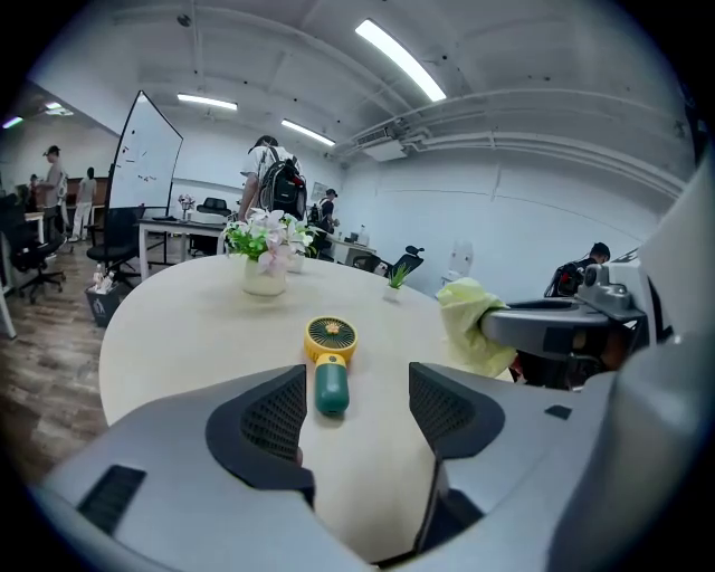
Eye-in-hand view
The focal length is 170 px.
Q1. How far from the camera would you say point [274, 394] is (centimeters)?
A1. 6.2 cm.

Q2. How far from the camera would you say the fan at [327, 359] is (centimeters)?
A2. 20.1 cm.

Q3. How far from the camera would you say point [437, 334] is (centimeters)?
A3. 41.3 cm.

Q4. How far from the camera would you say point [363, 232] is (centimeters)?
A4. 407.6 cm.

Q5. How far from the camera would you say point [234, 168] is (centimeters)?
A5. 309.9 cm.

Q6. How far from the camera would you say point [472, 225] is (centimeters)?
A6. 228.0 cm.

